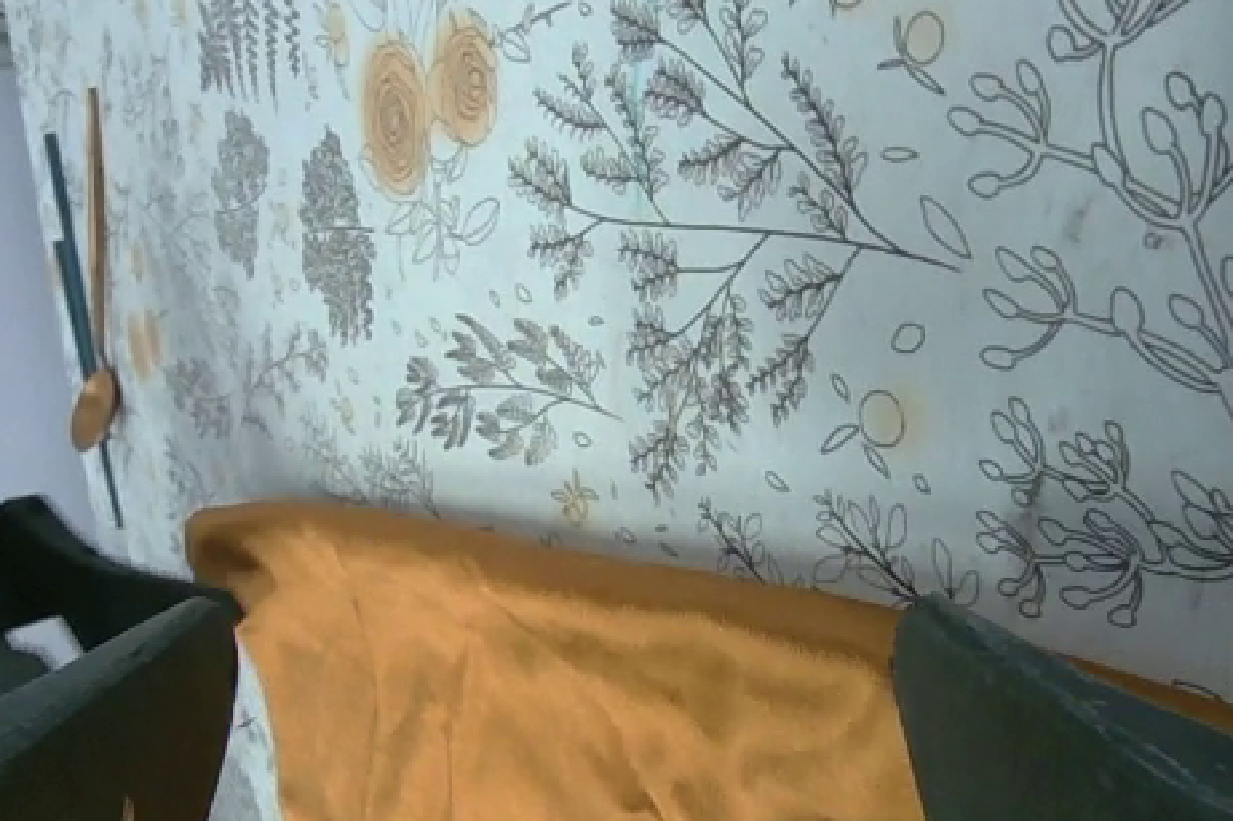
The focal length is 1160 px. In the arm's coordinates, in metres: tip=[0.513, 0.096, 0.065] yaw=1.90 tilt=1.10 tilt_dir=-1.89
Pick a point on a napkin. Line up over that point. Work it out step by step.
Napkin: at (576, 808)
Spot straight below the gripper: (888, 528)
Error right in the picture ≈ -0.089 m
Error up in the picture ≈ -0.100 m
Picture right, in the arm's axes = (cos(yaw), sin(yaw)) = (cos(1.90), sin(1.90)) = (-0.323, 0.946)
Picture up, in the arm's axes = (-sin(yaw), cos(yaw)) = (-0.946, -0.323)
Move = error right × picture right + error up × picture up = -0.089 × (-0.323, 0.946) + (-0.100) × (-0.946, -0.323) = (0.123, -0.052) m
Goal = tip + move = (0.513, 0.096) + (0.123, -0.052) = (0.636, 0.044) m
Distance to move = √(0.123² + (-0.052)²) = 0.134 m
Lined up already (within 0.02 m)? 0.134 ≥ 0.02, so no
